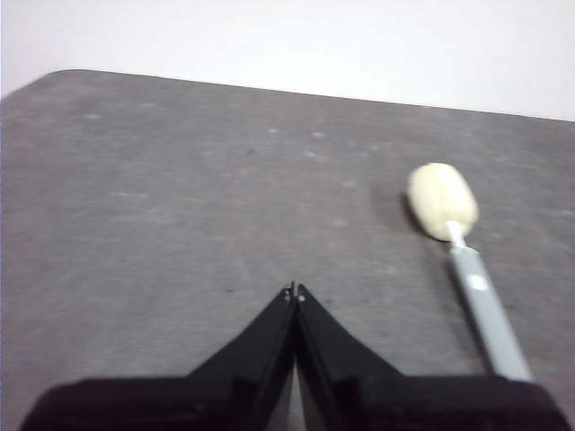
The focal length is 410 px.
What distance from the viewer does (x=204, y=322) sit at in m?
0.268

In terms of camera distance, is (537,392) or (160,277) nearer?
(537,392)

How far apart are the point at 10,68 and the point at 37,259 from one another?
0.549 metres

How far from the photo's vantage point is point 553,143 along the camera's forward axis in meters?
0.673

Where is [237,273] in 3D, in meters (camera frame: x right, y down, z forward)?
(-0.044, 0.044, 0.313)

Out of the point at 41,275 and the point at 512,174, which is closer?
the point at 41,275

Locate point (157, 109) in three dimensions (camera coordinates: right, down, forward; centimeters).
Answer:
(-19.4, -15.1, 58.1)

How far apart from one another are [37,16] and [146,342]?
63.4cm

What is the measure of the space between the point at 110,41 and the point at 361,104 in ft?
1.409

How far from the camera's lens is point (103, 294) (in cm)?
27.8

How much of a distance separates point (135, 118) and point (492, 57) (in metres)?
0.593

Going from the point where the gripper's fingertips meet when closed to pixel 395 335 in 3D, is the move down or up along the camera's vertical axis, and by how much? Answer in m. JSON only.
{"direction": "down", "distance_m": 0.055}

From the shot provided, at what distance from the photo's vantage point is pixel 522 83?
0.734 meters

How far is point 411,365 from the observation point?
0.857ft

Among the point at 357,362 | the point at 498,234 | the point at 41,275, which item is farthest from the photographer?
the point at 498,234

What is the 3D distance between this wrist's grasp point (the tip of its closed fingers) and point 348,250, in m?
0.231

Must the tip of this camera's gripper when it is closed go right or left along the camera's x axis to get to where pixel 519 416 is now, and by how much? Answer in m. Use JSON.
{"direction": "right", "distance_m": 0.029}

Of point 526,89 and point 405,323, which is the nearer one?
point 405,323

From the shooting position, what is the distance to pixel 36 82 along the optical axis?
0.614 m

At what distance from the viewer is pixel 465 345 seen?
282 millimetres

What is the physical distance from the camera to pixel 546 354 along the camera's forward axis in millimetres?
285

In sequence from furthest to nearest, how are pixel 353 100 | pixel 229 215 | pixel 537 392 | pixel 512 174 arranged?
pixel 353 100 > pixel 512 174 > pixel 229 215 > pixel 537 392

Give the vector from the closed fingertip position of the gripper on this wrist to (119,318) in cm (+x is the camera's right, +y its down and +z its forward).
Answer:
(-11.2, 3.9, 13.1)

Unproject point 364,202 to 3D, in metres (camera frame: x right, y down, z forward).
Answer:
(0.075, -0.015, 0.436)

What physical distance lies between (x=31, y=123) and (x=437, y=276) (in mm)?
487

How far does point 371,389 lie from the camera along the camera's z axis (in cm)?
5.5

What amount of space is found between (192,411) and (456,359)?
259 mm
